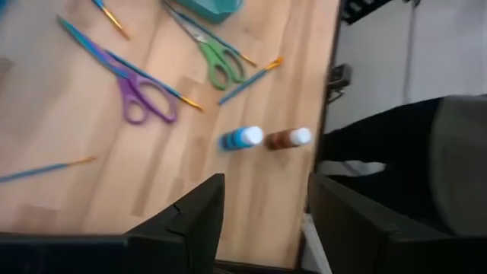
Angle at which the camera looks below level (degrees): 61
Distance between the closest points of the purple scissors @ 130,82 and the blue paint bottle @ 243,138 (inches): 3.3
